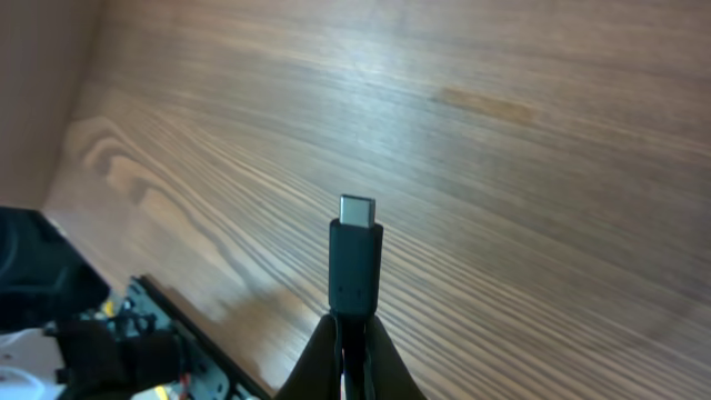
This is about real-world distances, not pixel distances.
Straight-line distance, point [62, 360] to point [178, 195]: 24.6 cm.
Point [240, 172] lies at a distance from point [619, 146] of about 38.6 cm.
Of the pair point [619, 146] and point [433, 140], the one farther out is point [433, 140].
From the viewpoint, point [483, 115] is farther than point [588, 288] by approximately 5.2 cm.
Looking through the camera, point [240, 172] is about 45.3 cm away.
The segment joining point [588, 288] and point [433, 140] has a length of 16.8 cm.
